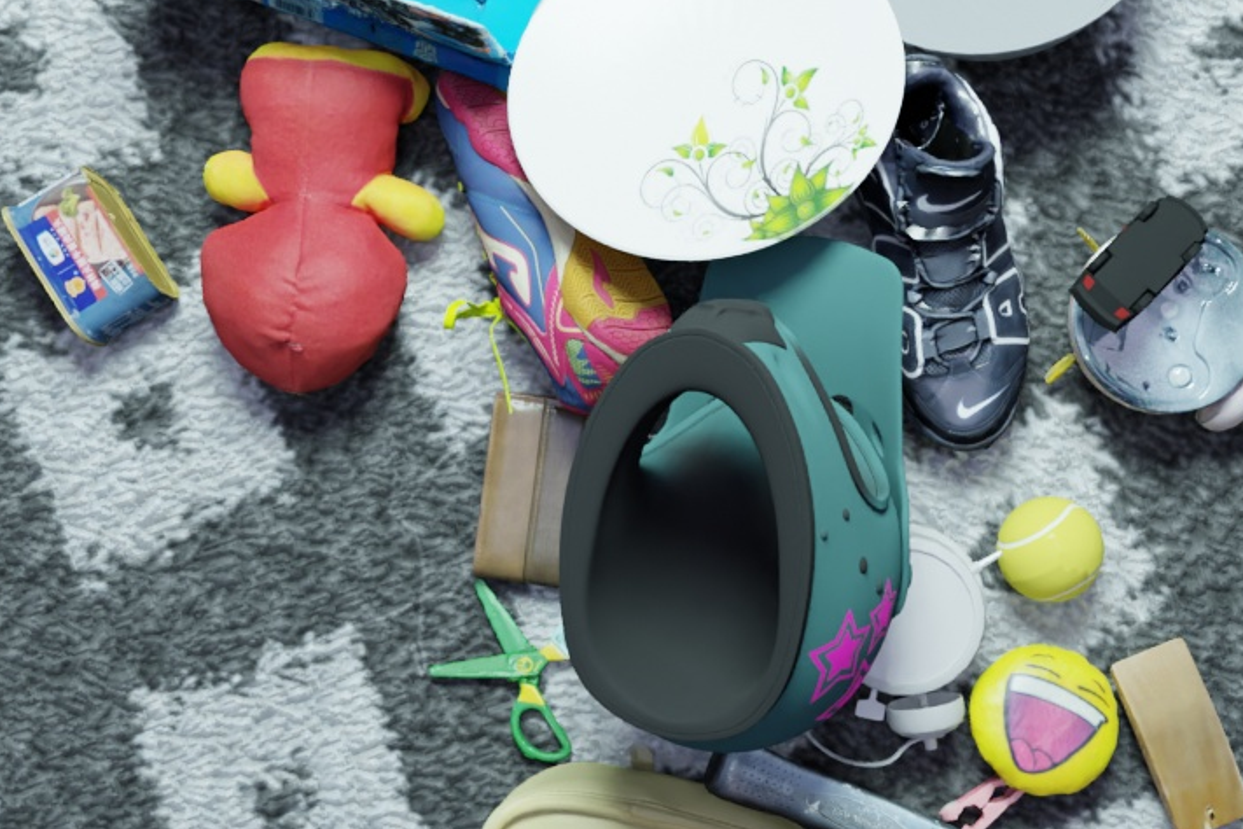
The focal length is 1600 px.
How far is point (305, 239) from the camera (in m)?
0.929
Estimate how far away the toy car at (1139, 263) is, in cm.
94.8
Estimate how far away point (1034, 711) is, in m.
0.972
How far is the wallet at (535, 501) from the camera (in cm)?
100.4
